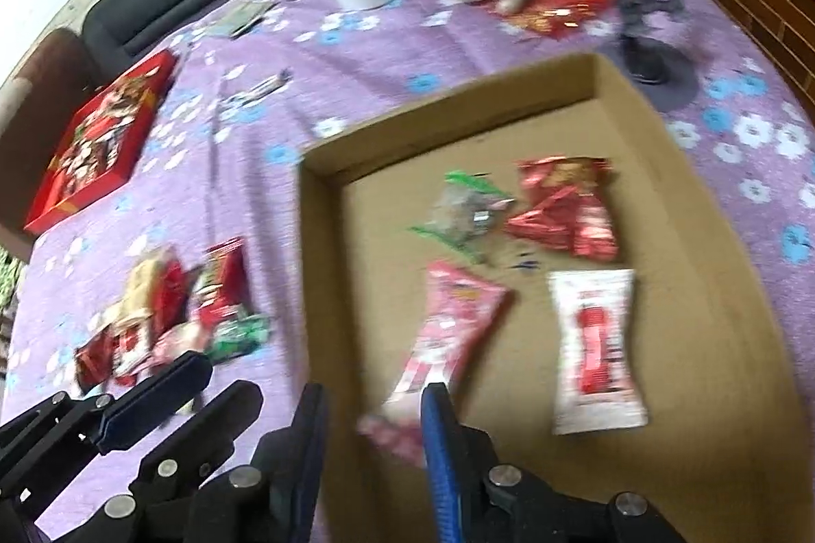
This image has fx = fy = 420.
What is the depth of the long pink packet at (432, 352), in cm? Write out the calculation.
True size ≈ 9.6 cm
Opposite edges: (386, 449), (471, 273)
Size in pixels = √((471 − 386)² + (449 − 273)²) = 195 px
Distance = focal length × true size / size in pixels = 420 × 9.6 / 195 = 20.7 cm
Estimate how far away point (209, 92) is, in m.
0.438
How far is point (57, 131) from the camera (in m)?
1.224
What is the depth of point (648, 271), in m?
0.182
